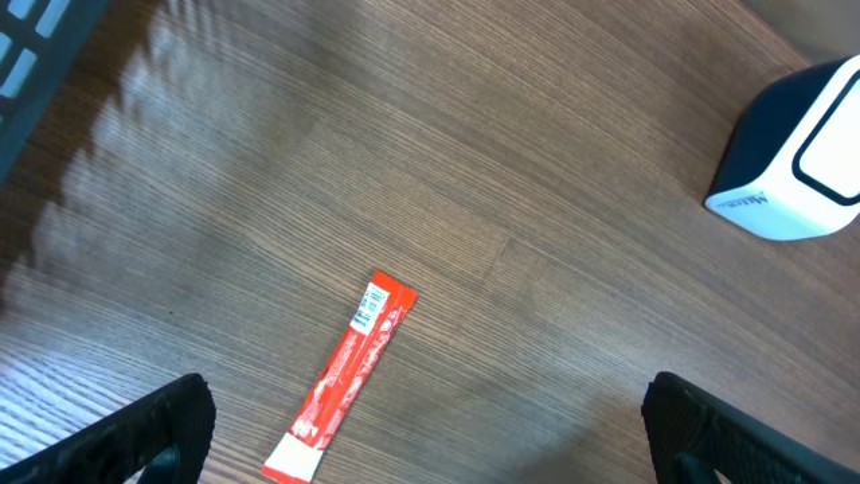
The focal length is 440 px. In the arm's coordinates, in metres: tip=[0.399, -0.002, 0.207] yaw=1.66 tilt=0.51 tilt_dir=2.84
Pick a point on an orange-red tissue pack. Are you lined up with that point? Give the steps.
Orange-red tissue pack: pixel (390, 297)
Going straight down, the gripper lands at: (362, 293)
Error right in the picture ≈ 0.020 m
Error up in the picture ≈ -0.004 m
Picture right, in the arm's axes = (cos(yaw), sin(yaw)) = (cos(1.66), sin(1.66)) = (-0.089, 0.996)
Picture up, in the arm's axes = (-sin(yaw), cos(yaw)) = (-0.996, -0.089)
Move = error right × picture right + error up × picture up = 0.020 × (-0.089, 0.996) + (-0.004) × (-0.996, -0.089) = (0.002, 0.020) m
New position = tip + move = (0.399, -0.002) + (0.002, 0.020) = (0.401, 0.018) m
Length of the move = √(0.002² + 0.020²) = 0.02010 m
Lined up (within 0.02 m)? 0.02010 ≥ 0.02, so no
